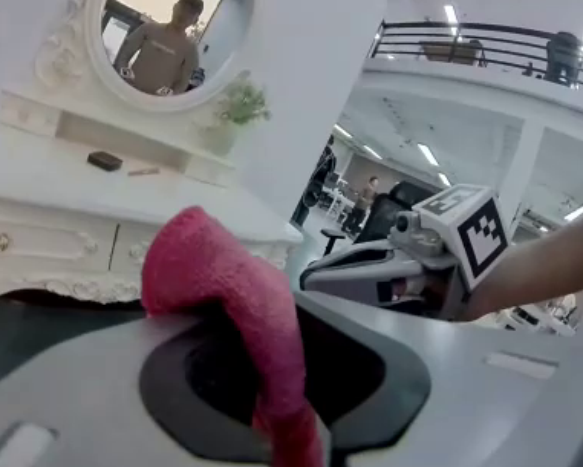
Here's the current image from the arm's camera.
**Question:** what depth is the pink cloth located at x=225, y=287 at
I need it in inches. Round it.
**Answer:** Approximately 3 inches.

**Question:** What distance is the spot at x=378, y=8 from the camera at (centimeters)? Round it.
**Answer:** Roughly 92 centimeters from the viewpoint.

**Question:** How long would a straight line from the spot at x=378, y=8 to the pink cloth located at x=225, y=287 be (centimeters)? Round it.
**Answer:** Around 166 centimeters, point to point.

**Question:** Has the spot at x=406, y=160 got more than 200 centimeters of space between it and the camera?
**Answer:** yep

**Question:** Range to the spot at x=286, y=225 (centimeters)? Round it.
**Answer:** Close to 75 centimeters.

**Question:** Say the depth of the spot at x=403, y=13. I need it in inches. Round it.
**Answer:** It's roughly 132 inches from the lens.

